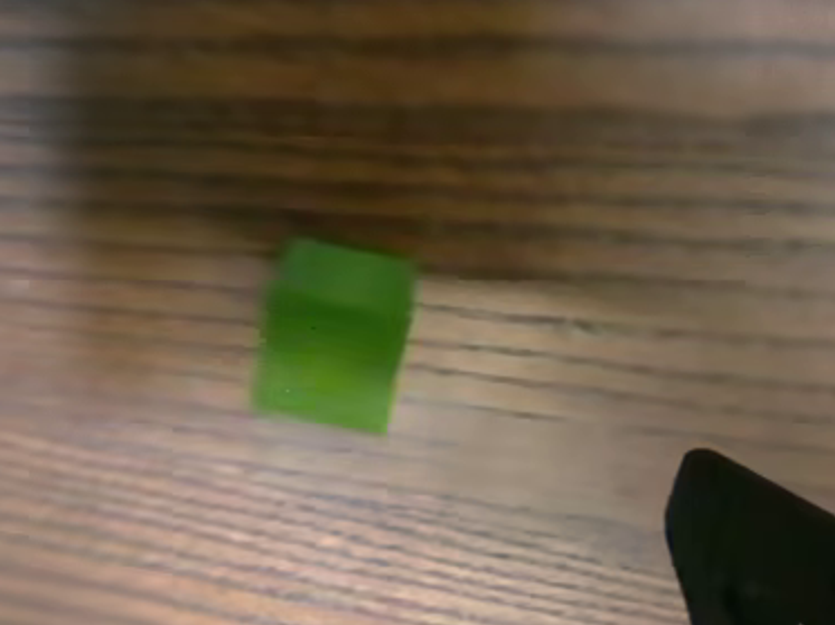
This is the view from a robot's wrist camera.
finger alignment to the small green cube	right 0.3 centimeters, then up 0.1 centimeters
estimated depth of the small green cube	12.9 centimeters
